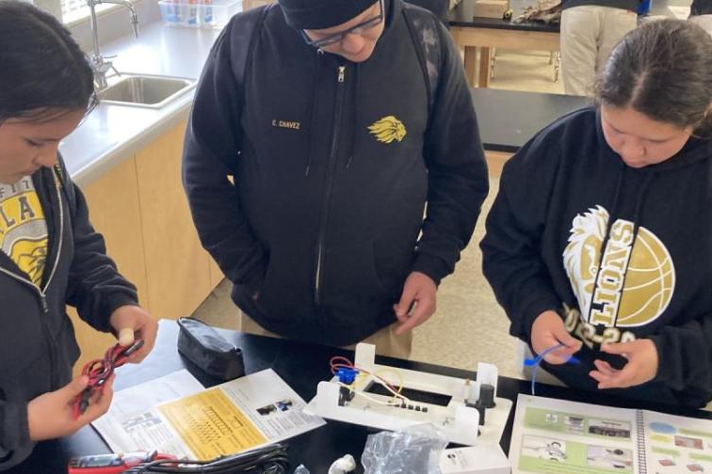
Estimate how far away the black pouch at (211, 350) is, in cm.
134.1
